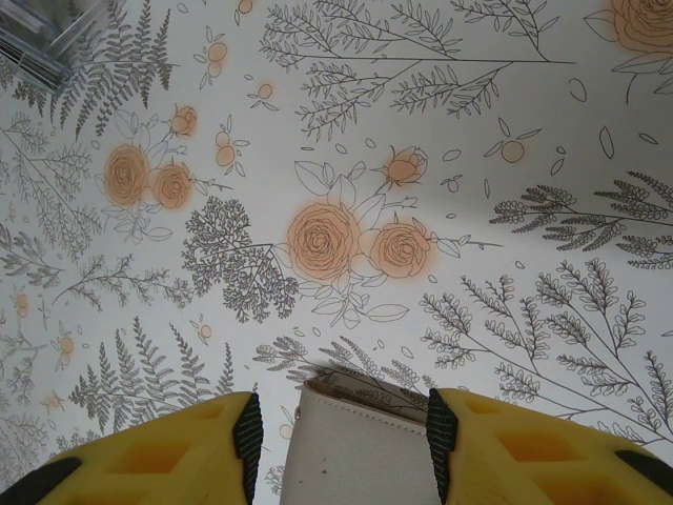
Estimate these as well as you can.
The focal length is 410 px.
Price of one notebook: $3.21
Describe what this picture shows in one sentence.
A gripper with yellow and black fingers is over a surface printed with orange roses and dark leafy sprigs, with a greyish-beige stitched pouch or wallet between the fingers and a clear plastic object in the top left corner.

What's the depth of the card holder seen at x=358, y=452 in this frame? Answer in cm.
18.8

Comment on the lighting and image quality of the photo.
The lighting is rather dim and uneven, but the printed pattern is still clear.

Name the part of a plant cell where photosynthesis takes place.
The chloroplast

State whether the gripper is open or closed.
The gripper is open, with a gap between its fingers.

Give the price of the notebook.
$3.21

